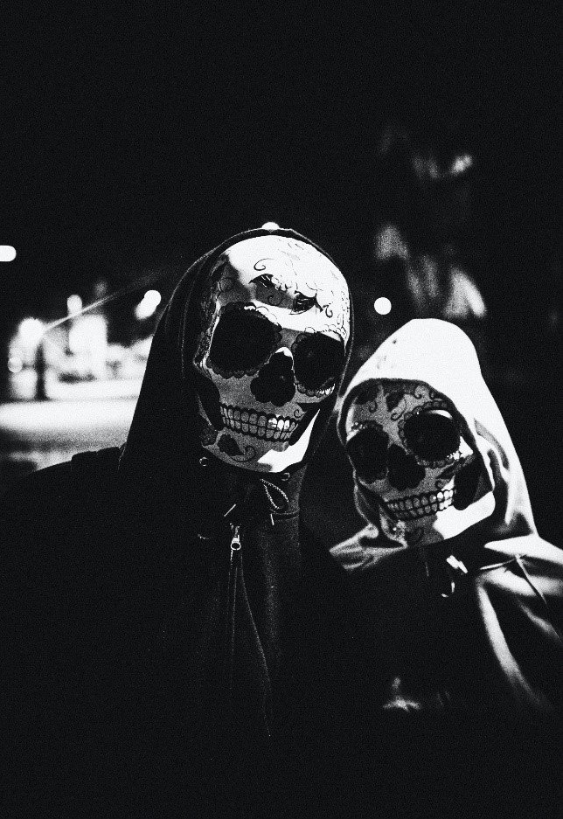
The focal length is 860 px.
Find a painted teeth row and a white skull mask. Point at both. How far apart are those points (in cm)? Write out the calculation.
Painted teeth row: pixel (258, 424), depth ~ 84.8 cm
White skull mask: pixel (268, 349), depth ~ 84.8 cm
Gap in the image plane ~ 7.5 cm
Depth gap = 84.8 - 84.8 = 0.0 cm
Total distance = sqrt(gap in the image plane**2 + depth gap**2) = sqrt(7.5**2 + 0.0**2) = 7.5 cm
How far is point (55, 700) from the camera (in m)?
0.79
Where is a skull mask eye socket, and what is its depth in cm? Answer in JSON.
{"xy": [241, 340], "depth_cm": 84.8}
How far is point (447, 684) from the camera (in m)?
1.00
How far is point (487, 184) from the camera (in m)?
1.11
